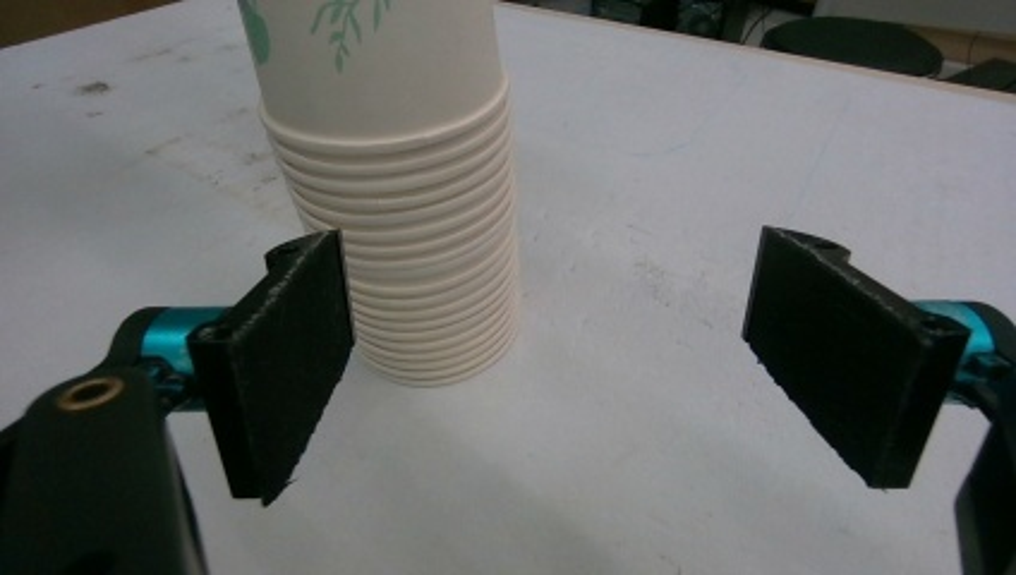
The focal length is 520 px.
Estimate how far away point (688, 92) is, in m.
0.364
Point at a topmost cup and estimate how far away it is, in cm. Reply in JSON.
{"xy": [379, 68], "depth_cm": 12.1}
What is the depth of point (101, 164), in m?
0.321
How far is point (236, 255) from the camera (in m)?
0.253
